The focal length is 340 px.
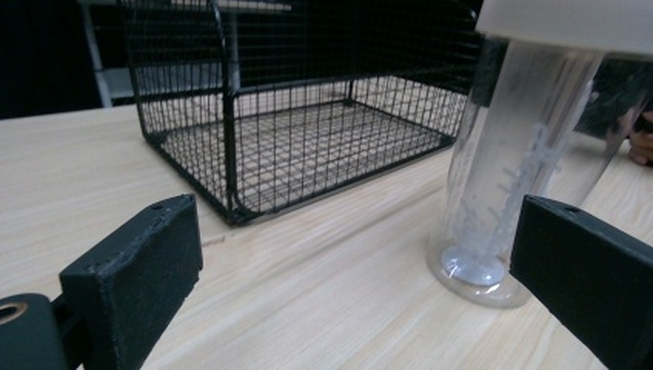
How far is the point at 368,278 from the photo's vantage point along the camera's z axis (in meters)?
0.216

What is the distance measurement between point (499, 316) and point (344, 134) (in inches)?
11.27

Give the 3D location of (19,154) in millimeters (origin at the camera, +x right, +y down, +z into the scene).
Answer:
(-294, -29, 318)

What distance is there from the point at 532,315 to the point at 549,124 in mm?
121

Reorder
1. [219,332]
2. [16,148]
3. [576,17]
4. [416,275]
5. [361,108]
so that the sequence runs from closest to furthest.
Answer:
[576,17], [219,332], [416,275], [16,148], [361,108]

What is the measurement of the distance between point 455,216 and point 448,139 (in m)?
0.263

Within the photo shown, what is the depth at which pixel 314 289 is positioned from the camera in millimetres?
205

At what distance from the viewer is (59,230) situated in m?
0.230

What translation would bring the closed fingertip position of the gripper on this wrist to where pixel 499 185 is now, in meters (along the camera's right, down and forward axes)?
(0.077, -0.007, 0.053)

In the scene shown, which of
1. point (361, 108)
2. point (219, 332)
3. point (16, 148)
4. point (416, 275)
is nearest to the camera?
point (219, 332)

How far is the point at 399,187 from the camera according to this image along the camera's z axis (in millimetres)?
328

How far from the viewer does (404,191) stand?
0.320 meters

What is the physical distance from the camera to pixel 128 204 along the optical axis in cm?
26.1

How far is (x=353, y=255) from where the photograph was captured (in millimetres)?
235

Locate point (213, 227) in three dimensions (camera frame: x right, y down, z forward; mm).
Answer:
(-84, 31, 248)

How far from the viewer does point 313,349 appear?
16.9cm

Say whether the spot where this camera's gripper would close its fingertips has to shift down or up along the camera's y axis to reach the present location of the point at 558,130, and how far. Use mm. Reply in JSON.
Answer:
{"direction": "up", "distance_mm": 31}

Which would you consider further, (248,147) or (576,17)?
(248,147)

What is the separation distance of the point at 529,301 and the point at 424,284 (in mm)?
64

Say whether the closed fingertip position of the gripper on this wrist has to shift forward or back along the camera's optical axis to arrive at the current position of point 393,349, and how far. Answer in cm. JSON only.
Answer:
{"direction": "forward", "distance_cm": 5.9}

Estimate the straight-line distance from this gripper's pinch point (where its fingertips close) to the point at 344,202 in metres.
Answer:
0.181

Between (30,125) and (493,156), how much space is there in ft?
1.552

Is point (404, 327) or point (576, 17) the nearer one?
point (576, 17)

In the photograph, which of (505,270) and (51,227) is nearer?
(505,270)

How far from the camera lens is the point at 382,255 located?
23.7 cm

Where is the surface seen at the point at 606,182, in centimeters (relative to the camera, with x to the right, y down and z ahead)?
(31.3, -0.3, 37.2)

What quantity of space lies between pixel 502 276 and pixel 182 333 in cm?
17.7
